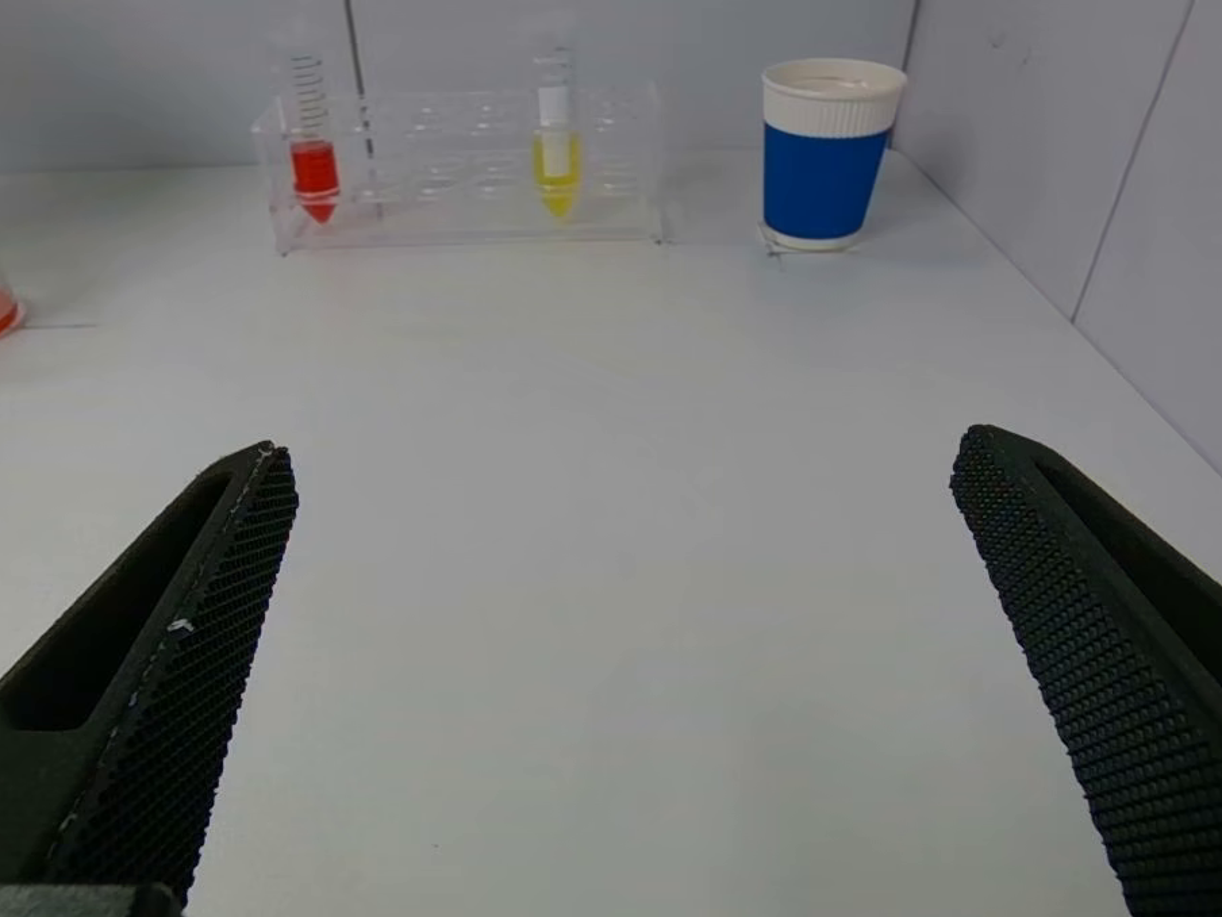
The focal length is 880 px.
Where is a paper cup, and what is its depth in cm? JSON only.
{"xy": [829, 106], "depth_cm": 45.8}
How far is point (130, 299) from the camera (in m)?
0.496
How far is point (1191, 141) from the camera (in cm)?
35.6
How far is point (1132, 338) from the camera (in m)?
0.398
